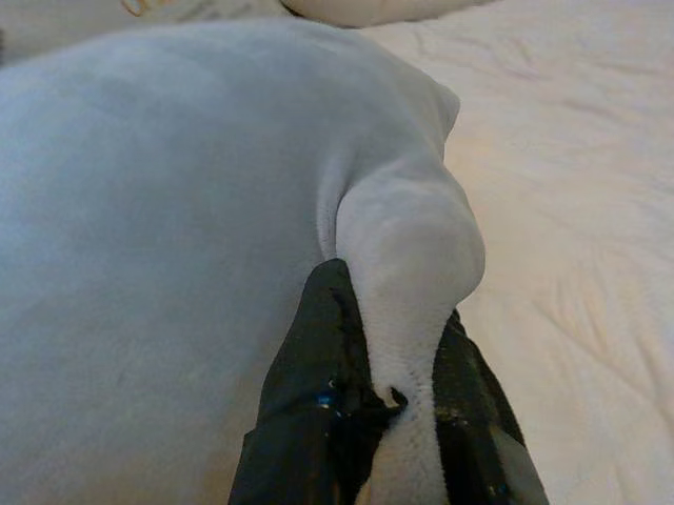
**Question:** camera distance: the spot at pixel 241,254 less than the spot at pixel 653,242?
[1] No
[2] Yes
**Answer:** 2

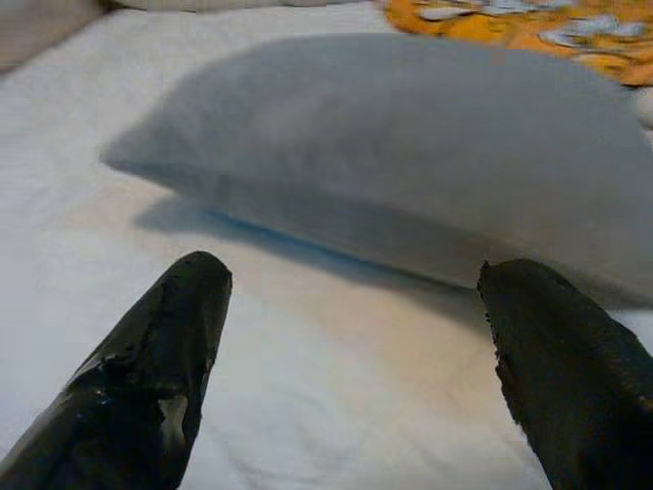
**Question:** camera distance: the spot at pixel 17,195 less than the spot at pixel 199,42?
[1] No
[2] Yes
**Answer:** 2

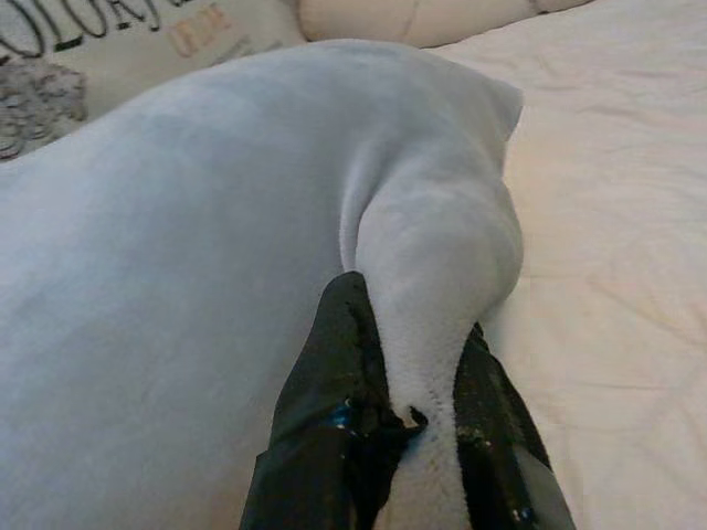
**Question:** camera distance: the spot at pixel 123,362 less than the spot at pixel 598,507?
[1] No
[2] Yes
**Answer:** 2

